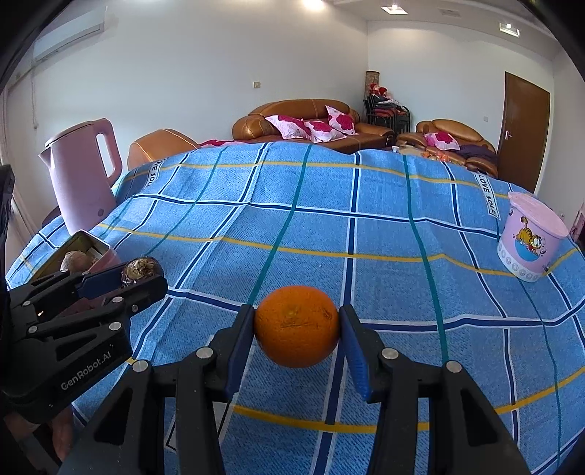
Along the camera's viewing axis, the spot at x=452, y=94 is 226.6 centimetres out.
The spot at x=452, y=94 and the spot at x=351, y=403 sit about 423.9 centimetres from each other.
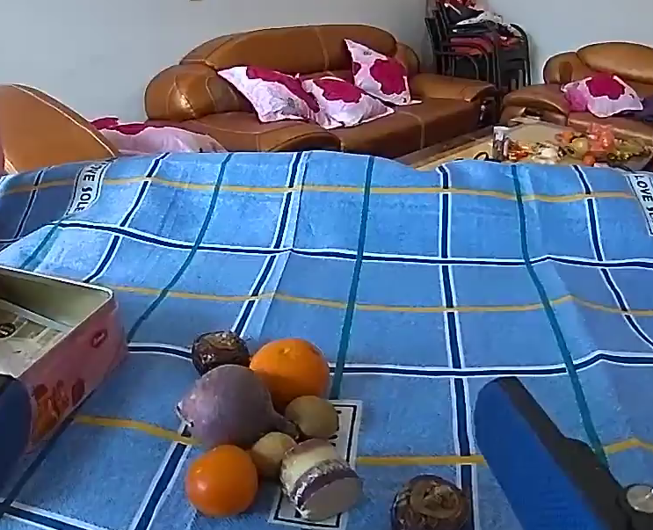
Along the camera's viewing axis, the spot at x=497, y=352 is 35.8 centimetres out.
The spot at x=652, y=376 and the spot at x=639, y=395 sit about 2.5 centimetres from each other.
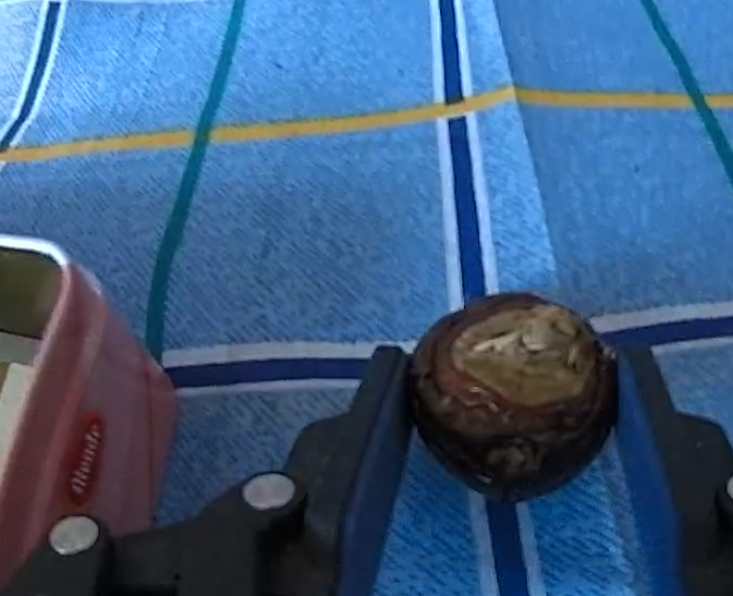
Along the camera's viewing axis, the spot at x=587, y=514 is 11.8 centimetres out.
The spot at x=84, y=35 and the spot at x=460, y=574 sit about 22.3 centimetres from each other.
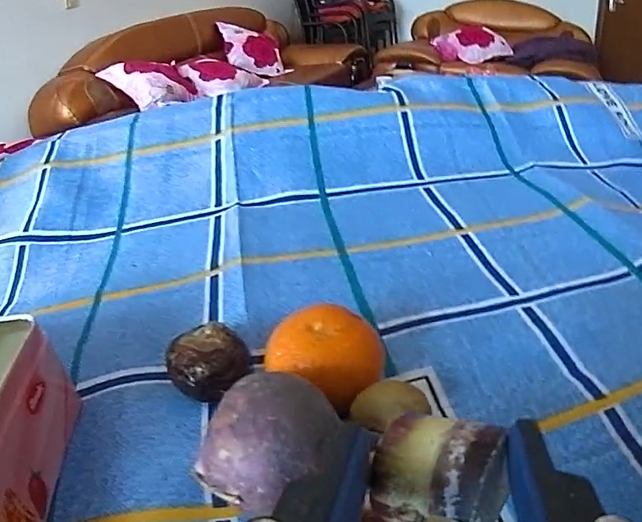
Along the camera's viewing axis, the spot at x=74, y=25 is 227.1 centimetres out.
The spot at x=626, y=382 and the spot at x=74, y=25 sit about 290.5 centimetres from each other.
